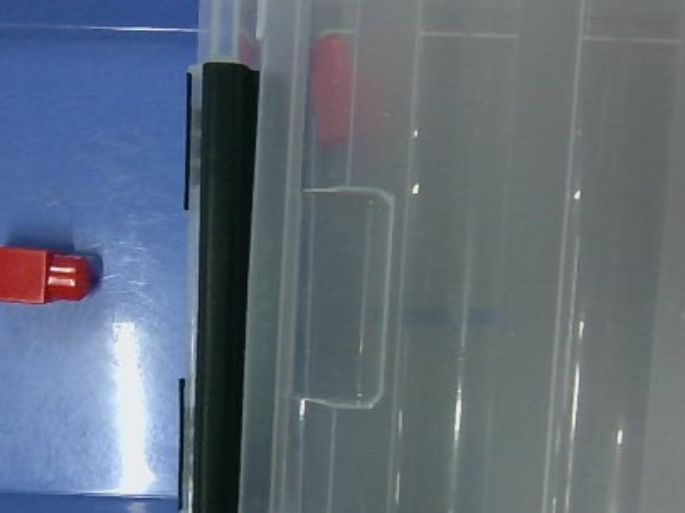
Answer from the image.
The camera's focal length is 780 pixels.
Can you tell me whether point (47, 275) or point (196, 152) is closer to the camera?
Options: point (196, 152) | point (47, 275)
point (196, 152)
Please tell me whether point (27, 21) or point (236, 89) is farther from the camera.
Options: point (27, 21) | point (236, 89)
point (27, 21)
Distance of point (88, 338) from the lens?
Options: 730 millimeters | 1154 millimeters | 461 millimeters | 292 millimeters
461 millimeters
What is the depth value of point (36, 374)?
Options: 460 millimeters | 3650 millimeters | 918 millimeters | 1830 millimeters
460 millimeters
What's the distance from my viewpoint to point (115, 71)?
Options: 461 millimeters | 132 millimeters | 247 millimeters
461 millimeters
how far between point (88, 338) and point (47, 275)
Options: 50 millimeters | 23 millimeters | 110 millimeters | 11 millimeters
50 millimeters
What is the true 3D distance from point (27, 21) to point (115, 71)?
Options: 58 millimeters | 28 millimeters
58 millimeters
